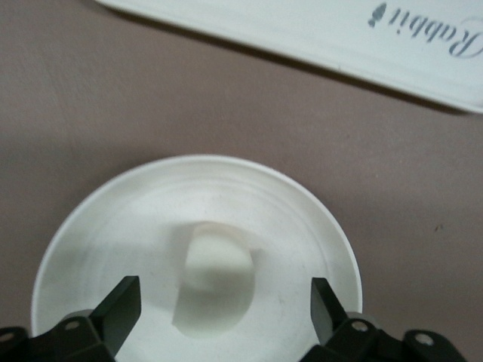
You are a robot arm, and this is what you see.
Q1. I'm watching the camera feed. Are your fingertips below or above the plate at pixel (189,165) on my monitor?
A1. below

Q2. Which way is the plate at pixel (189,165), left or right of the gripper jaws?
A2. left

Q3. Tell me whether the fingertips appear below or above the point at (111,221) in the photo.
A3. below

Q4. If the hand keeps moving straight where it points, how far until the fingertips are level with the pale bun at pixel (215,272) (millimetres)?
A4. approx. 22 mm

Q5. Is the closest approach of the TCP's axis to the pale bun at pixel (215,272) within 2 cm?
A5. yes

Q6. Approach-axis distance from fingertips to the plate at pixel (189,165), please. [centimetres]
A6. approx. 0.9 cm

